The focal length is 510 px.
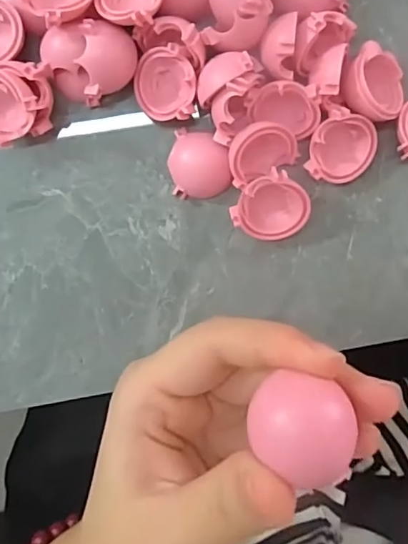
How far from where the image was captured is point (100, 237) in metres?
0.23

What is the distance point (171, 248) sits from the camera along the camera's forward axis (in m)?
0.23

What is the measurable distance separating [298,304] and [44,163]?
4.97 inches

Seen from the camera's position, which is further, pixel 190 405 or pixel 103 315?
pixel 103 315

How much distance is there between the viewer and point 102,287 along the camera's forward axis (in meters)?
0.23

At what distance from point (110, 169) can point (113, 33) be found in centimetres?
5.9

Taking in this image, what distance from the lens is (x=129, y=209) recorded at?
223 mm

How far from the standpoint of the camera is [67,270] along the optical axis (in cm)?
22.7

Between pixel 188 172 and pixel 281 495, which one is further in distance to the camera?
pixel 188 172

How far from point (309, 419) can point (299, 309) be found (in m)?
0.09

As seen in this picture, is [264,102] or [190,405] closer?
[190,405]

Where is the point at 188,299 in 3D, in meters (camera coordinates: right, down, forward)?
(-0.006, 0.010, 0.230)

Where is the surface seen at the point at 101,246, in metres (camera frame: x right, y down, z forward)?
(-0.044, -0.013, 0.226)

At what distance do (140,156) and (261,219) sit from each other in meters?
0.06

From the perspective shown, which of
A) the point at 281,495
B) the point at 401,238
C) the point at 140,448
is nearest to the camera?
the point at 281,495

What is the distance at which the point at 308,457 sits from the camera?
0.486 feet

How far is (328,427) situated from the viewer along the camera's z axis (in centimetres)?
15.1

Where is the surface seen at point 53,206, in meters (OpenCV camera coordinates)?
(-0.065, -0.030, 0.223)

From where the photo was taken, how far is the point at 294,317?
0.23 meters

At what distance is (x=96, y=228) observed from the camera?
0.736ft

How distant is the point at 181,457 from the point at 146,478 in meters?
0.01

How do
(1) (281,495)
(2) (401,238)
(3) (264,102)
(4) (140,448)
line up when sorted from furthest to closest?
(2) (401,238) → (3) (264,102) → (4) (140,448) → (1) (281,495)

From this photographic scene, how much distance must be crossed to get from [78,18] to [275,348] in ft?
0.47
